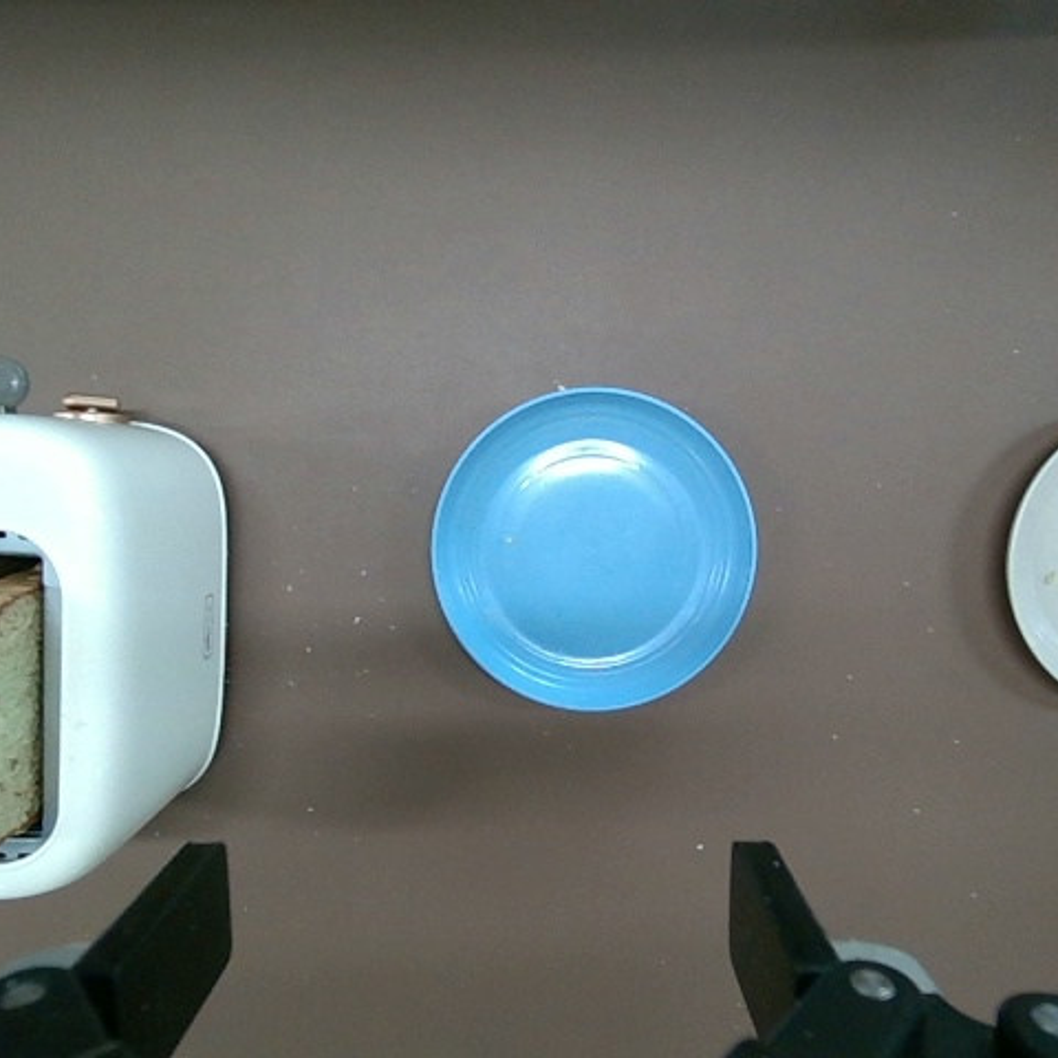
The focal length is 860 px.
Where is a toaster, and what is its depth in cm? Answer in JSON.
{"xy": [100, 497], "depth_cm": 38.1}
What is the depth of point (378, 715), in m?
0.550
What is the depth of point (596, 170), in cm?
52.8
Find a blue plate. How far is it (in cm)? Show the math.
Position in the image: (596, 541)
Endpoints: (480, 662), (708, 435)
Size in pixels = √((708 − 480)² + (662 − 435)²) = 322 px
Actual size ≈ 19.7 cm
Depth = focal length × actual size / size in pixels = 860 × 19.7 / 322 = 52.6 cm
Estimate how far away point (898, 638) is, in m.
0.560
